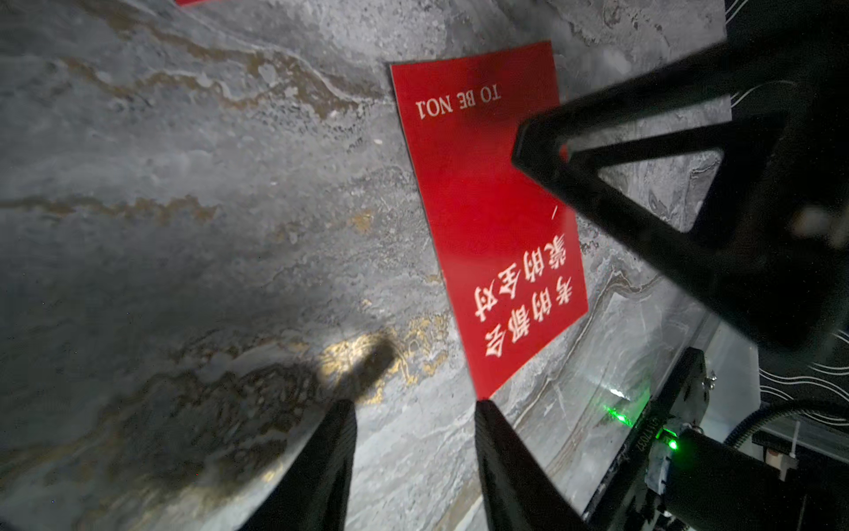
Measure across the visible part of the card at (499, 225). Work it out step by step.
Real size ≈ 14.4 cm
Endpoints: (471, 57), (523, 364)
Size in the image = √((523 − 471)² + (364 − 57)²) = 311 px
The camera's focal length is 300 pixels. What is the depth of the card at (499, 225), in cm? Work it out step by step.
Distance = focal length × real size / size in the image = 300 × 14.4 / 311 = 13.9 cm
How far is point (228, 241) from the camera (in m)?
0.087
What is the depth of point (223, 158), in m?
0.085
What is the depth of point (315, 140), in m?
0.098
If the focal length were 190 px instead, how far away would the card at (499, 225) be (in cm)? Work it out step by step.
Distance = focal length × real size / size in the image = 190 × 14.4 / 311 = 8.8 cm
